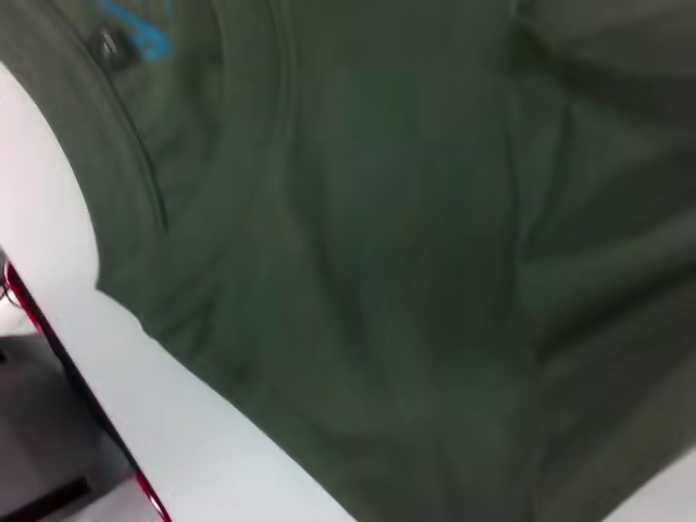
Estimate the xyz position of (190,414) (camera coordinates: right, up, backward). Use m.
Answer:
(-0.060, -0.056, -0.243)

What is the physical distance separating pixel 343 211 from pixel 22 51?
0.470 ft

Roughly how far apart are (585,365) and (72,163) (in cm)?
20.0

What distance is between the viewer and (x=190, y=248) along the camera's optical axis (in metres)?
0.24

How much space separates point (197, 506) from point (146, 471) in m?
0.02

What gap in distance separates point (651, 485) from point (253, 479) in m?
0.14

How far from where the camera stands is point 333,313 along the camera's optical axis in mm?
235

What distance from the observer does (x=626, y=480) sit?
21.9 centimetres

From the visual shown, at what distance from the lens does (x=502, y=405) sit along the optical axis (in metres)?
0.22

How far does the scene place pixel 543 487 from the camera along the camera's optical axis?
22.1 cm

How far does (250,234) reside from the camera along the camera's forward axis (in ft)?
0.79

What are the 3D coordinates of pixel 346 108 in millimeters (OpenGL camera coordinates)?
(-3, 56, -239)

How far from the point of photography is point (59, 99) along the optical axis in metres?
0.26

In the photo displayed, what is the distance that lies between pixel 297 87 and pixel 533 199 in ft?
0.31

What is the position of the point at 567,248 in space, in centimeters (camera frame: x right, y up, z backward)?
(7.1, 0.5, -22.2)

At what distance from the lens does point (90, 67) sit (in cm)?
25.5

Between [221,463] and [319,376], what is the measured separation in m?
0.05

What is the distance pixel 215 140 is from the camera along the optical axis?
245 millimetres
